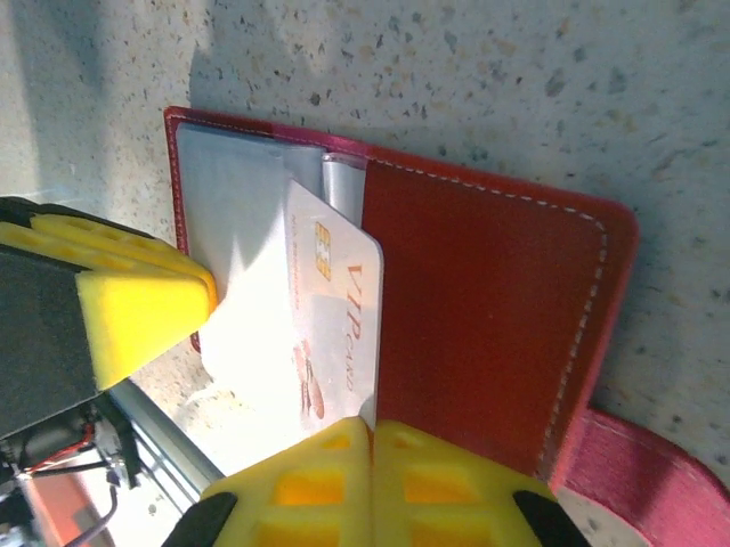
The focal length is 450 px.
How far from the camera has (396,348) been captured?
0.110 metres

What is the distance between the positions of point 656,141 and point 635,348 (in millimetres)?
36

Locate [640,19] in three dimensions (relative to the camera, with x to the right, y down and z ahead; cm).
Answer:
(4.1, -3.9, 6.7)

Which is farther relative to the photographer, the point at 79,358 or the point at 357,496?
the point at 79,358

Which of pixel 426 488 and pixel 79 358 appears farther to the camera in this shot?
pixel 79 358

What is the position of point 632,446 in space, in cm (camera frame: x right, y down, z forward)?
(5.0, 3.2, 8.4)

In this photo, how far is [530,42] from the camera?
78 mm

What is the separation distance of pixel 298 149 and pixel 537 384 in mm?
78

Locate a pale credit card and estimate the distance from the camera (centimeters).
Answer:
(342,308), 9.4 centimeters

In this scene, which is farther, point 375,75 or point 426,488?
point 375,75

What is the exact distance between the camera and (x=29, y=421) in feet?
0.401

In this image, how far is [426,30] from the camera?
0.298ft

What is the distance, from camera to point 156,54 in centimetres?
16.7

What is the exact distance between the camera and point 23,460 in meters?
0.360

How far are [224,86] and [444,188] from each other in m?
0.092

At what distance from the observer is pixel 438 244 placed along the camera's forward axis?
0.312 ft

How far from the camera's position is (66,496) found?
62.9cm
